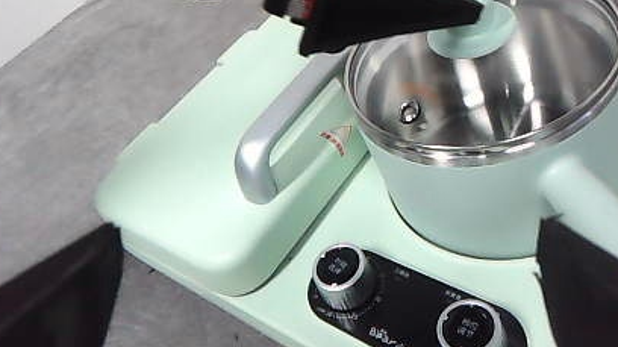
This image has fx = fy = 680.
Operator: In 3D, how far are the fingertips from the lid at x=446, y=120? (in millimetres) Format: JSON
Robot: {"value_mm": 254}
